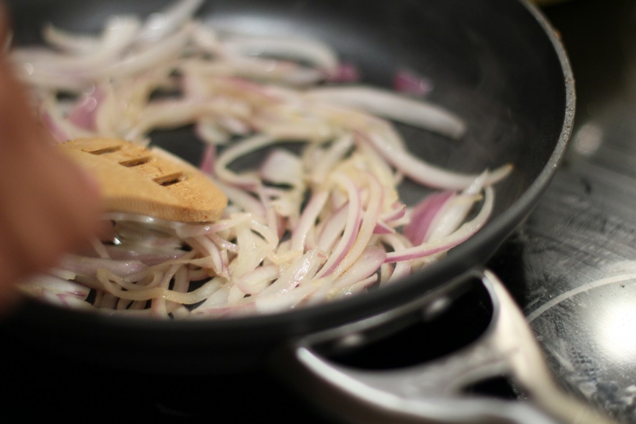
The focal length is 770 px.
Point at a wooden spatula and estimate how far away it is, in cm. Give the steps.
Position in the image: (148, 180)
Opposite edges: (59, 146), (222, 210)
Apparent span = √((222 - 59)² + (210 - 146)²) = 175 px
Physical span ≈ 7.5 cm
Distance = focal length · physical span / apparent span = 770 · 7.5 / 175 = 33.0 cm
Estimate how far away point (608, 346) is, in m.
0.313
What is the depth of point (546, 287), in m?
0.337
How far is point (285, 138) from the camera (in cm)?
42.6
